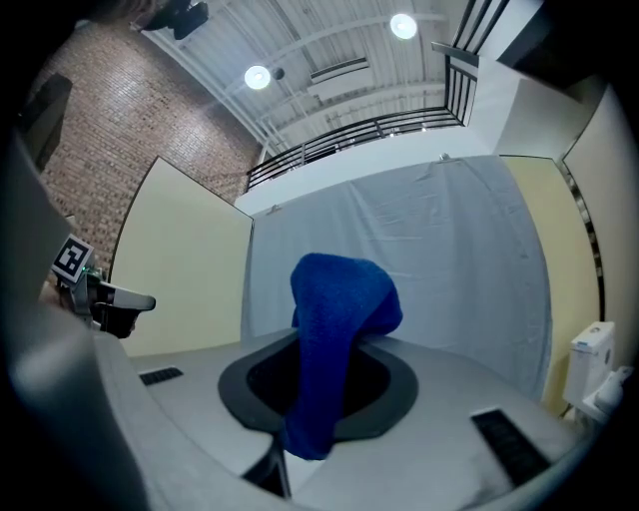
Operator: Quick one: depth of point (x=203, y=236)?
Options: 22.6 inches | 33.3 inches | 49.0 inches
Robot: 33.3 inches
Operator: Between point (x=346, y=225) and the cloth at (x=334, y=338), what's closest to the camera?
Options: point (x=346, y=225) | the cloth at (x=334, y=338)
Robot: the cloth at (x=334, y=338)
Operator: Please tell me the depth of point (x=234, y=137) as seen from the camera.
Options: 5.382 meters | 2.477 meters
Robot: 2.477 meters
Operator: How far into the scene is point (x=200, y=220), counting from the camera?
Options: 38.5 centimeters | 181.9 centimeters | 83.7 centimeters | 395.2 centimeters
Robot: 83.7 centimeters
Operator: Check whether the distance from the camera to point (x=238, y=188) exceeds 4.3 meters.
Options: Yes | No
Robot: No
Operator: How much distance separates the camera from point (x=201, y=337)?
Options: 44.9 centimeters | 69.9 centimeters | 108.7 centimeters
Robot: 69.9 centimeters
